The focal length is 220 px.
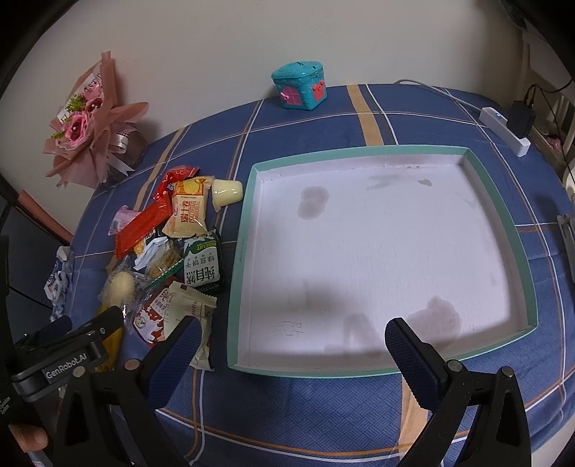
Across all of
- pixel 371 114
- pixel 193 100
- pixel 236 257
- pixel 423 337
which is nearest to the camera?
pixel 423 337

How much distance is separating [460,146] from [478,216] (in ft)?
0.443

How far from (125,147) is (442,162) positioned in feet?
1.985

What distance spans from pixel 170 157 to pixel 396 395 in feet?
1.817

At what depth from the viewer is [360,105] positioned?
0.316 meters

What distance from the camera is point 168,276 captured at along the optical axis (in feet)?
0.737

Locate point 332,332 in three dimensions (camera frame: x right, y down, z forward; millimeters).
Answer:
(36, 68, 180)

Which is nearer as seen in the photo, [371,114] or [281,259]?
[281,259]

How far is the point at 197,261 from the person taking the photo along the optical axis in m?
0.218

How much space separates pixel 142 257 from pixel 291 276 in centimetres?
21.3

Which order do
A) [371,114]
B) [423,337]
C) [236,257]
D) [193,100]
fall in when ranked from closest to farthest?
[423,337] < [236,257] < [371,114] < [193,100]

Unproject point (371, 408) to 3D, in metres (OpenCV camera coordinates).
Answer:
(0.067, 0.129, 0.141)

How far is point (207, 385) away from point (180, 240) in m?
0.176

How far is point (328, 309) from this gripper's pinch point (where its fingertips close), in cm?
6.9

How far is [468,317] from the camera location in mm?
148

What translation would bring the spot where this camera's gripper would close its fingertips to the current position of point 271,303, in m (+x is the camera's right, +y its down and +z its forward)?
(-0.020, 0.011, 0.076)

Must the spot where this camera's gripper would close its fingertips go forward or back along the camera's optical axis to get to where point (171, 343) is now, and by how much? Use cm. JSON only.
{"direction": "back", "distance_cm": 5.3}

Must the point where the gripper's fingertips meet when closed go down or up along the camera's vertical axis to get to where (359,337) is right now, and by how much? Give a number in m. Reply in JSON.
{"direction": "down", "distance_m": 0.035}

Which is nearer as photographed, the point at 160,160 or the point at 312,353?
the point at 312,353

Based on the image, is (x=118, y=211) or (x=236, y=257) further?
(x=118, y=211)

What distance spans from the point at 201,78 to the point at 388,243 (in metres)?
0.524

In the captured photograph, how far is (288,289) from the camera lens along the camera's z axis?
0.680ft

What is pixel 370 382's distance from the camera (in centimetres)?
15.2

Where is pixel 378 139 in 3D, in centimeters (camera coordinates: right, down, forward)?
(12.5, -16.2, 26.7)

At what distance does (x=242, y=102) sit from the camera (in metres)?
0.429

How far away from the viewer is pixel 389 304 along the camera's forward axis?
0.176 meters

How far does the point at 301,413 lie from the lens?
152 millimetres
